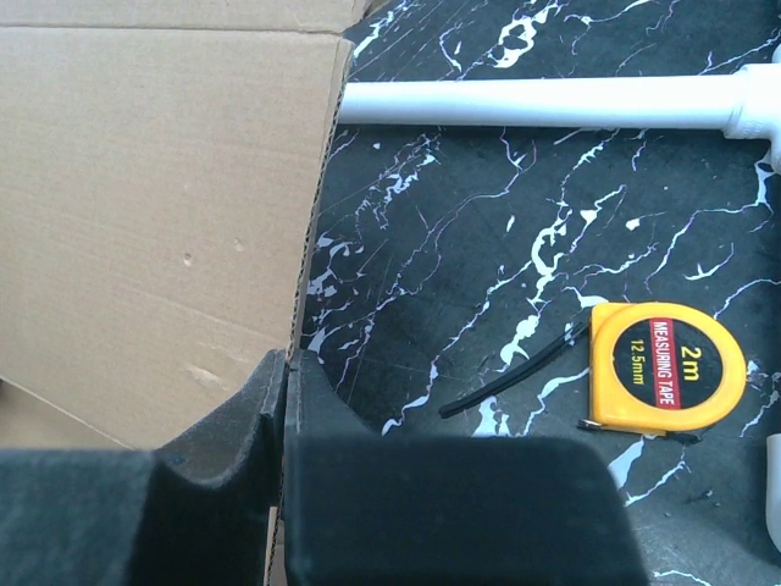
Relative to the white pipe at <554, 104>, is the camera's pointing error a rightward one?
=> No.
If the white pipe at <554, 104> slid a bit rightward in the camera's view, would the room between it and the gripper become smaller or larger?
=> Larger.
